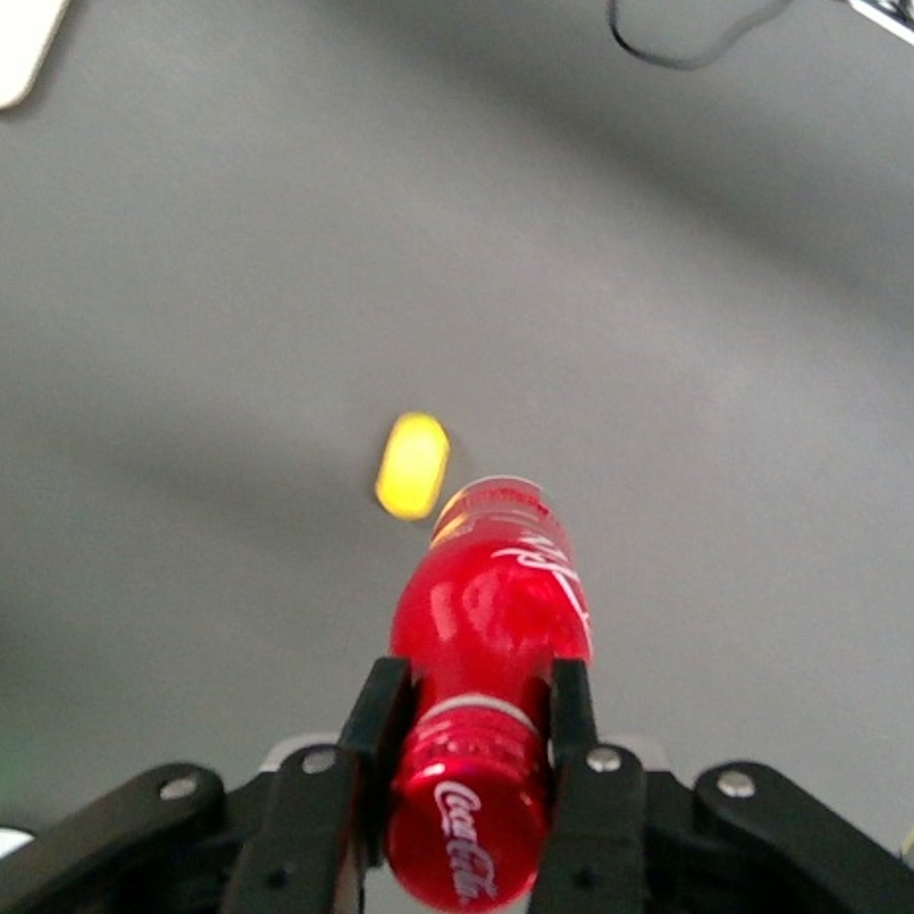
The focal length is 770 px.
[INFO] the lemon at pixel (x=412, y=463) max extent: 8 centimetres.
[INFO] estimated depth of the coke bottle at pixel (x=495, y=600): 15 centimetres.
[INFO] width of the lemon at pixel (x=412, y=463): 5 centimetres.
